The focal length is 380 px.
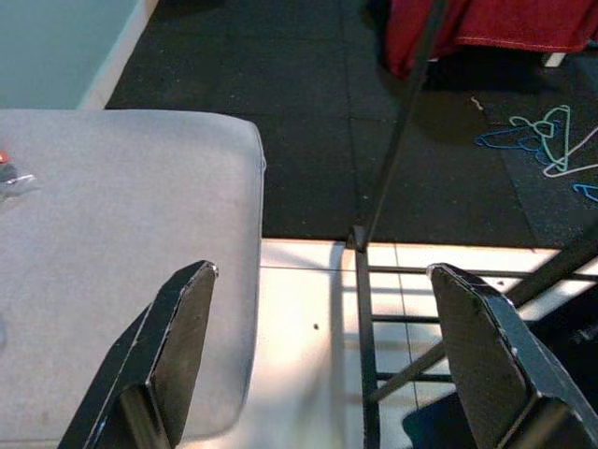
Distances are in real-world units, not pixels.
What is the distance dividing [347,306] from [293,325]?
13.3 centimetres

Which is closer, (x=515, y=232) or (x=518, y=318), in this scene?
(x=518, y=318)

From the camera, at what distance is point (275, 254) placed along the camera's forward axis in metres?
0.956

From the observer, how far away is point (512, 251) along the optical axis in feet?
3.273

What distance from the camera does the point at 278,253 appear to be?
0.959 meters

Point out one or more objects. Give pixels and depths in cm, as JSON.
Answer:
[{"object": "grey tub", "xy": [111, 243], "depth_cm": 52.1}]

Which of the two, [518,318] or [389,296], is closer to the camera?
[518,318]

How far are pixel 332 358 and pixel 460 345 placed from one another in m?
0.768

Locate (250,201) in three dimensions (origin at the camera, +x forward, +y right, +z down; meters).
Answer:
(0.608, -0.082, -0.035)

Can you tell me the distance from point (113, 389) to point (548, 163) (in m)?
1.379

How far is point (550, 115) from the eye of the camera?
129.9 centimetres

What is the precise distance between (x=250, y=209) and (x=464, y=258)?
0.634 m

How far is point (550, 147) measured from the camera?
1.212 meters

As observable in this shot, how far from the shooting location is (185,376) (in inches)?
3.40

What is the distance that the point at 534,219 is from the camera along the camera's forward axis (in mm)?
1048

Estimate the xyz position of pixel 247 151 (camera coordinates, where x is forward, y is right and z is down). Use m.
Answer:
(0.665, -0.096, -0.126)

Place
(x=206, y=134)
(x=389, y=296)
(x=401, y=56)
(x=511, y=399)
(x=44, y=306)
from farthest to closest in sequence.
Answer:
(x=401, y=56), (x=389, y=296), (x=206, y=134), (x=44, y=306), (x=511, y=399)

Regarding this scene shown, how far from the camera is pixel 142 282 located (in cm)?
49.3
